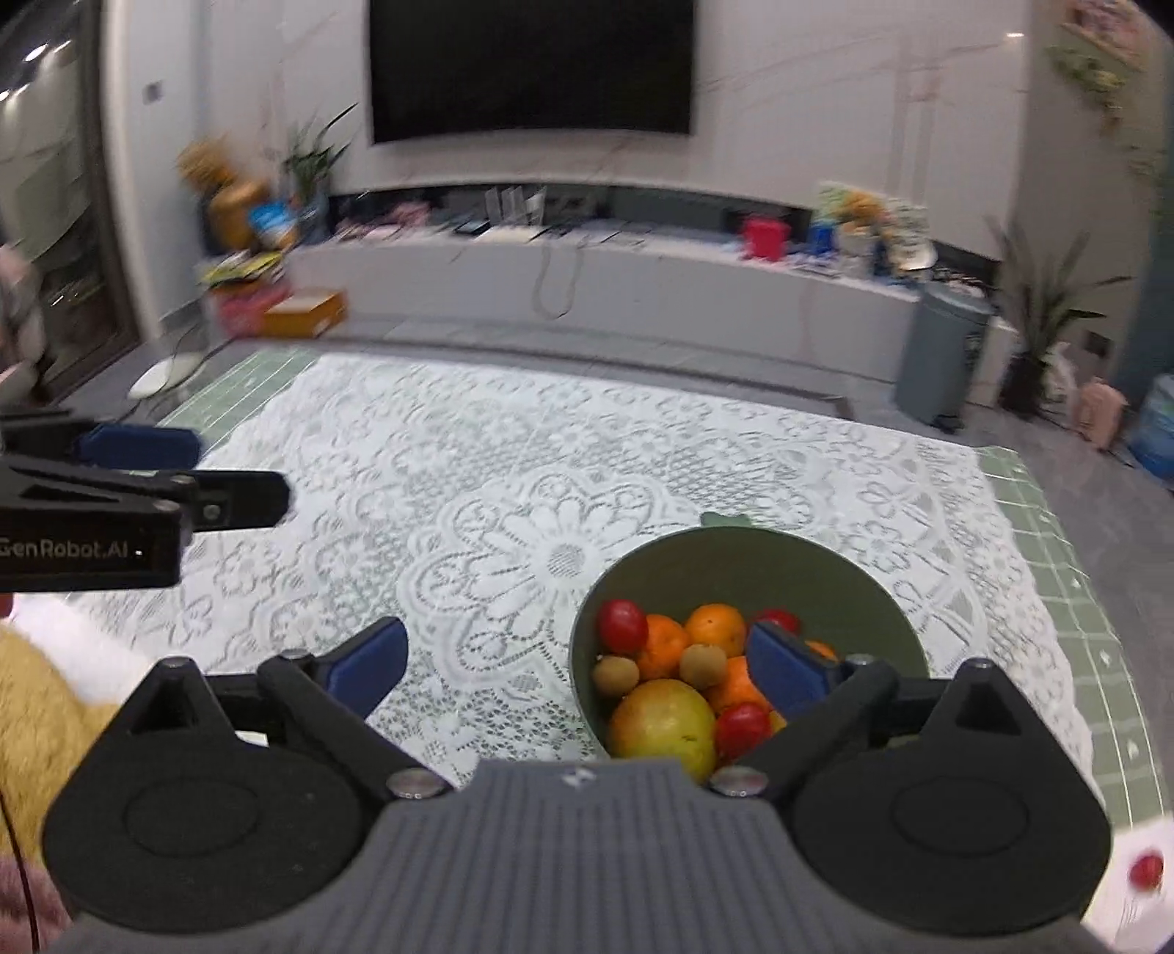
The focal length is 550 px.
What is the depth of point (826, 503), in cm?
48.2
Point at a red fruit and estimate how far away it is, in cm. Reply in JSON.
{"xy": [621, 624], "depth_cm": 29.0}
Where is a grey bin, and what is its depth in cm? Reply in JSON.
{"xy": [943, 349], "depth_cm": 129.4}
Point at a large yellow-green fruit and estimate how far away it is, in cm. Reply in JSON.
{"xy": [662, 720], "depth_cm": 25.3}
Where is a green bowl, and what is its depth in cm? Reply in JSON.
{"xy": [748, 568], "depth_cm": 33.9}
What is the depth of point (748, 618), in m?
0.351
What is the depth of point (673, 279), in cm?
164.2
